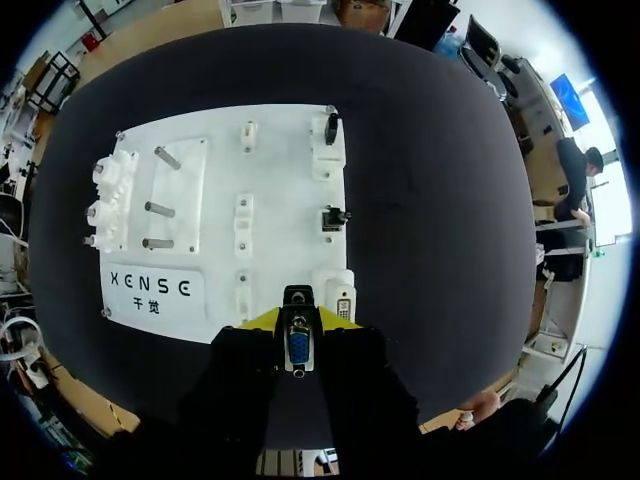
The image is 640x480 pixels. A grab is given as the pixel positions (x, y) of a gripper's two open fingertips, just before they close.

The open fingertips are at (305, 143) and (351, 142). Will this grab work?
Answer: Yes

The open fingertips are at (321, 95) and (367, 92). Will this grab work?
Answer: No

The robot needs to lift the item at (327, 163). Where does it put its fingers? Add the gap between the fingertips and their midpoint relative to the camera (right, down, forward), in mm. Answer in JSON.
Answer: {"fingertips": [[303, 139], [352, 143]], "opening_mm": 45, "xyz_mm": [18, -83, 177]}

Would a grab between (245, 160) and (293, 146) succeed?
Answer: No

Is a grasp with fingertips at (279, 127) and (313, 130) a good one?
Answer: No

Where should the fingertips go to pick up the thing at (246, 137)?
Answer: [[233, 137], [266, 136]]

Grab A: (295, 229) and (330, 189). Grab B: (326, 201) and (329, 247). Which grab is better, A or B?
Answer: B

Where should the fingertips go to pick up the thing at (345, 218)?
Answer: [[332, 200], [332, 248]]

